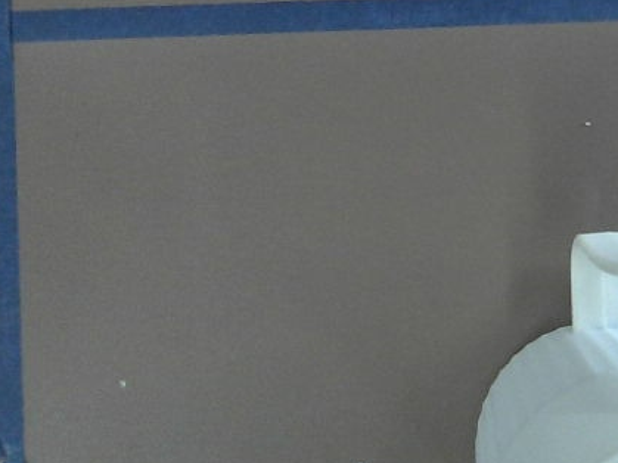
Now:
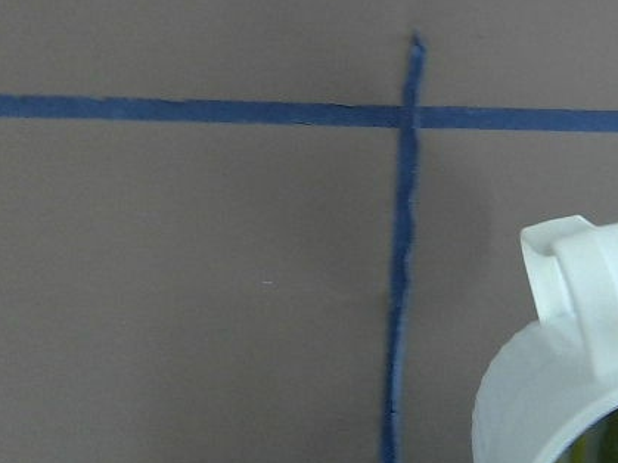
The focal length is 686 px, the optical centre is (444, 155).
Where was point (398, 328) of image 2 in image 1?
out of view
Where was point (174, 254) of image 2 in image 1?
out of view
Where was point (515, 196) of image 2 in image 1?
out of view
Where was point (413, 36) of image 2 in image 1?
out of view
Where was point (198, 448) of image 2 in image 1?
out of view
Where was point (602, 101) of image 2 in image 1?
out of view
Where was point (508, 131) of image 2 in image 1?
out of view
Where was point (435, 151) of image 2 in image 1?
out of view
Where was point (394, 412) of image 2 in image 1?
out of view
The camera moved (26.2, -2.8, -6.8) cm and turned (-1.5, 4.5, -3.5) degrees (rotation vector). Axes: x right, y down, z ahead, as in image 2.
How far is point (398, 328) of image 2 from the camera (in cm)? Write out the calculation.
Match in image 1: out of view, so can't triangulate
Depth by eye ≈ 30.7 cm
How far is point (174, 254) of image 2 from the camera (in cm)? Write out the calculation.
Match in image 1: out of view, so can't triangulate
Depth by eye ≈ 29.8 cm
